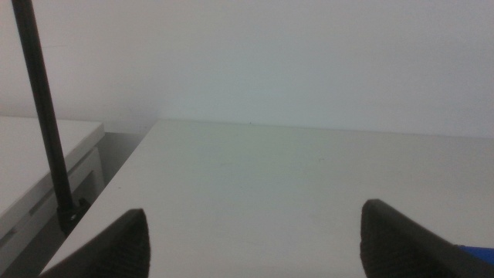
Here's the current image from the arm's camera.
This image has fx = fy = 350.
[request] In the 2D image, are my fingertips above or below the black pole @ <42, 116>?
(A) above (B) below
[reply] (B)
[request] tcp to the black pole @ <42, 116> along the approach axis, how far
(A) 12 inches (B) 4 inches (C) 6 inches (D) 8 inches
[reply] (A)
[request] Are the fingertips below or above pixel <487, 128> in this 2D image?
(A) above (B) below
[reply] (B)
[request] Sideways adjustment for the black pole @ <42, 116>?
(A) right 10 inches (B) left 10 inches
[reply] (B)
